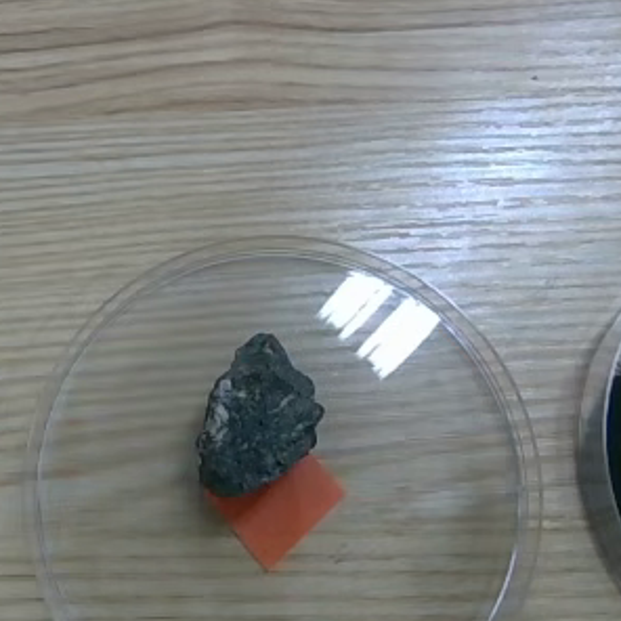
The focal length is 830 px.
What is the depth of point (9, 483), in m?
0.163
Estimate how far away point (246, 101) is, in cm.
18.0
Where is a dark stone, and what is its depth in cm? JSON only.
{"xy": [261, 414], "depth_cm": 14.8}
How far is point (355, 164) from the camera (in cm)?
17.7
